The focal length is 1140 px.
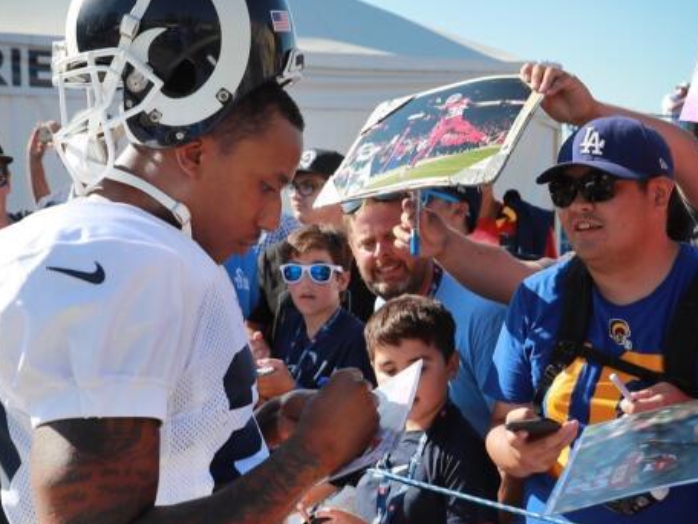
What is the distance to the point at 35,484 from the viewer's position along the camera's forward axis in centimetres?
163

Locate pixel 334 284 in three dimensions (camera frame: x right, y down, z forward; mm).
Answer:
(-49, 88, 4473)

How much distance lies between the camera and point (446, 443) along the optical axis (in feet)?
11.4

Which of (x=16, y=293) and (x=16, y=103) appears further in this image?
(x=16, y=103)

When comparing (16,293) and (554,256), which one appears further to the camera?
(554,256)

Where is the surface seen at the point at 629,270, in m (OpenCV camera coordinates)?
(0.77, 0.02, 3.08)

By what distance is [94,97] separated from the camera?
204 centimetres

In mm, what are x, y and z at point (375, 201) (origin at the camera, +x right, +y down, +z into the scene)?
(113, -237, 4575)

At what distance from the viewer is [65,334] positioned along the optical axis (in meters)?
1.65

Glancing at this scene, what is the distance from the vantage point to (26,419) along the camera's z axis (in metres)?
1.89

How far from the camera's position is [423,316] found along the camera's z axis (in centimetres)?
364

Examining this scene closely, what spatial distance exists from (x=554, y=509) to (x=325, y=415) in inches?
16.6

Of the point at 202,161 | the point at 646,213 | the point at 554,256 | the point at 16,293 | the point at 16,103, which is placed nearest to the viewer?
the point at 16,293

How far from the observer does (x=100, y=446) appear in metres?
1.61

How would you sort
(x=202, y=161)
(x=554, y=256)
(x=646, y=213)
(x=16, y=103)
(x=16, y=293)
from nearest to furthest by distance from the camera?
(x=16, y=293) < (x=202, y=161) < (x=646, y=213) < (x=554, y=256) < (x=16, y=103)

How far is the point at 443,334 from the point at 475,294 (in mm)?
546

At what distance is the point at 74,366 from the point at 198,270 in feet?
0.91

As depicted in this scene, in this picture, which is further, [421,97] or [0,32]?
[0,32]

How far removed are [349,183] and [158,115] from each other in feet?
4.15

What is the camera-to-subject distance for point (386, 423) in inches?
83.1

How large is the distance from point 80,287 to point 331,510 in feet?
6.28

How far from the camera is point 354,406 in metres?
1.95

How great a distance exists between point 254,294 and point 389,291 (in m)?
0.80
